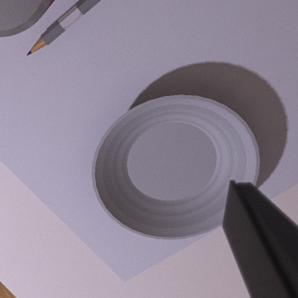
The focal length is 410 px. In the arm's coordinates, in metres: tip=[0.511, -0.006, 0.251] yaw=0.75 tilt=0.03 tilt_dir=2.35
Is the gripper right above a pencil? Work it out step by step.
Pencil: pixel (64, 23)
Where the gripper would land: (103, 21)
Gap right in the image ~ -0.032 m
Gap up in the image ~ 0.001 m
Image right, in the arm's axes = (cos(yaw), sin(yaw)) = (cos(0.75), sin(0.75)) = (0.732, 0.682)
Image up, in the arm's axes = (-sin(yaw), cos(yaw)) = (-0.682, 0.732)
Move = gap right * image right + gap up * image up = -0.032 * (0.732, 0.682) + 0.001 * (-0.682, 0.732) = (-0.024, -0.021) m
Goal = tip + move = (0.511, -0.006) + (-0.024, -0.021) = (0.487, -0.027) m
Distance to move = sqrt((-0.024)**2 + (-0.021)**2) = 0.032 m
Lined up (within 0.02 m)? 0.032 >= 0.02, so no
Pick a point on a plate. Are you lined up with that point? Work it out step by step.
Plate: pixel (173, 165)
Where the gripper would land: (103, 21)
Gap right in the image ~ 0.065 m
Gap up in the image ~ -0.134 m
Image right, in the arm's axes = (cos(yaw), sin(yaw)) = (cos(0.75), sin(0.75)) = (0.732, 0.682)
Image up, in the arm's axes = (-sin(yaw), cos(yaw)) = (-0.682, 0.732)
Move = gap right * image right + gap up * image up = 0.065 * (0.732, 0.682) + (-0.134) * (-0.682, 0.732) = (0.139, -0.054) m
Goal = tip + move = (0.511, -0.006) + (0.139, -0.054) = (0.650, -0.060) m
Distance to move = sqrt(0.139**2 + (-0.054)**2) = 0.149 m
Lined up (within 0.02 m)? 0.149 >= 0.02, so no
